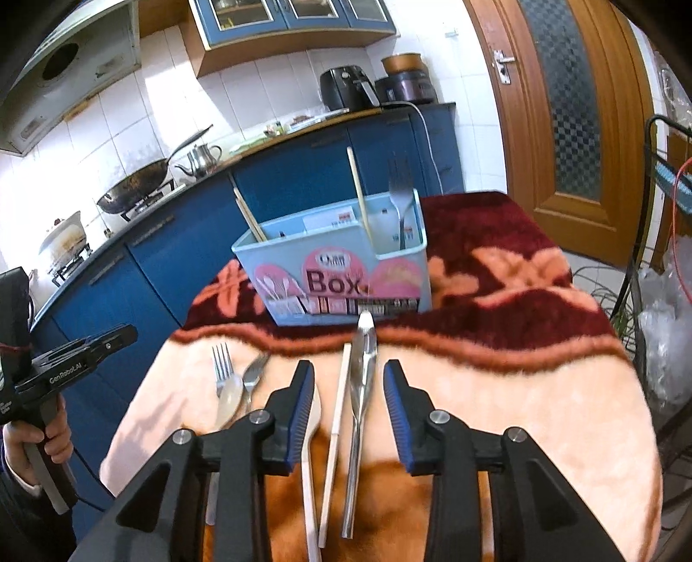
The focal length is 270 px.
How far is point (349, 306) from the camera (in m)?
0.265
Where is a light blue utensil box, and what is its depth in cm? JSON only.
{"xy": [323, 276], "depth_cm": 24.6}
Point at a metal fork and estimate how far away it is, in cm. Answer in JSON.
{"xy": [224, 371], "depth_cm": 26.4}
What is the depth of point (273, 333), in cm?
29.8
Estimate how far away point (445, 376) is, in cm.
19.3
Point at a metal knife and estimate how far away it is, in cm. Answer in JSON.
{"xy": [363, 348], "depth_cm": 23.5}
